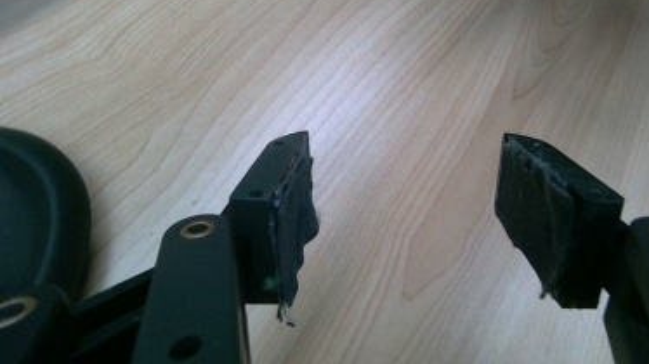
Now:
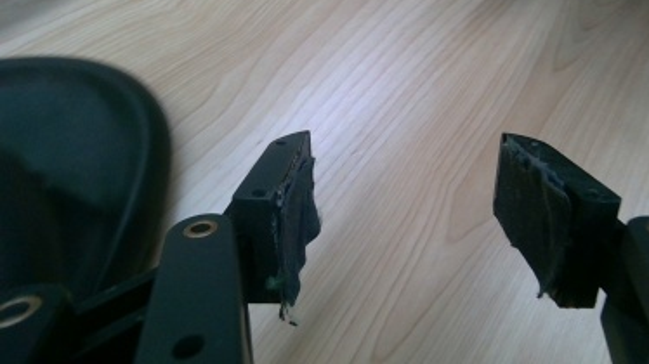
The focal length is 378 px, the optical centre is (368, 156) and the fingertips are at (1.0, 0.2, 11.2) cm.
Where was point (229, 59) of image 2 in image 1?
[162, 110]
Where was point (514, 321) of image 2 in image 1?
out of view
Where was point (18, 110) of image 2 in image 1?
out of view
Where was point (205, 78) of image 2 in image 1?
[135, 133]
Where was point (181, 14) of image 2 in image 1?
[107, 62]
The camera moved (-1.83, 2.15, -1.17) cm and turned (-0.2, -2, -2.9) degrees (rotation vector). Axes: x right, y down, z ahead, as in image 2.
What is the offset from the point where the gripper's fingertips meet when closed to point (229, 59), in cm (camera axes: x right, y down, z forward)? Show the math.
Same point in image 1: (162, 110)
Lens distortion: small
Corrected for the turn = (162, 110) rotated by (0.2, 2, 2.9) degrees = (181, 100)
Shift in x = 181 - 229 = -48 px
Pixels from centre = 181 - 368 = -187 px
Depth = (focal length * move right - pixels from centre * move ahead) / shift = (378 * (-1.83) - (-187) * (-1.17)) / (-48) = (-691.74 - 218.79) / (-48) = -910.53 / (-48) = 19.0 cm
Right of the camera = (x - centre x) * depth / focal length = (229 - 368) * 19.0 / 378 = -7.0 cm
Down from the camera = (y - centre y) * depth / focal length = (59 - 156) * 19.0 / 378 = -4.9 cm
Offset = (right, down, depth) - fingertips = (-7.0, -4.9, 19.0) - (1.0, 0.2, 11.2) = (-8.0, -5.1, 7.8) cm
Between the fingers? no
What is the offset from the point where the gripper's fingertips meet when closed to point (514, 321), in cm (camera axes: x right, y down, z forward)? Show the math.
Same point in image 1: out of view, so can't triangulate
Depth by eye ≈ 15.9 cm
Right of the camera = (x - centre x) * depth / focal length = (514 - 368) * 15.9 / 378 = 6.1 cm
Down from the camera = (y - centre y) * depth / focal length = (321 - 156) * 15.9 / 378 = 6.9 cm
Offset = (right, down, depth) - fingertips = (6.1, 6.9, 15.9) - (1.0, 0.2, 11.2) = (5.1, 6.7, 4.7) cm
Between the fingers? no
